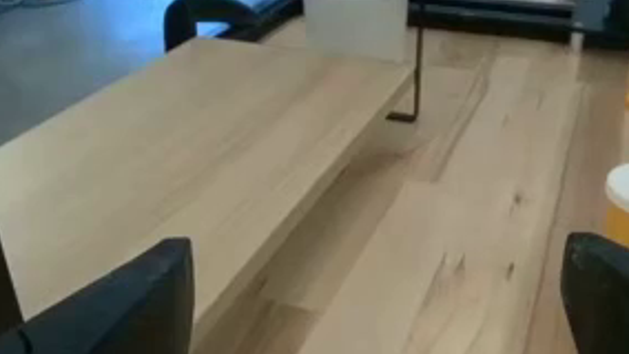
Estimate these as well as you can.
Q1. If you measured from the camera, how much farther would the point at column 393, row 171 be than the point at column 280, row 321? [centimetres]
A1. around 13.4 centimeters

Q2. How far back from the lens is the point at column 488, row 16? [centimetres]
A2. around 75.2 centimeters

Q3. Between the point at column 397, row 308 and the point at column 142, row 32, what's closest to the camera?
A3. the point at column 397, row 308

Q4. Determine whether the point at column 189, row 158 is positioned at a distance of less than 70 centimeters from the camera. (Y/N)
A4. Y

Q5. Guess how far the point at column 202, row 226 is from the lens. [centimetres]
A5. around 35.6 centimeters

Q6. how far between the point at column 142, row 32 and the point at column 189, row 158
[centimetres]
A6. around 308.7 centimeters

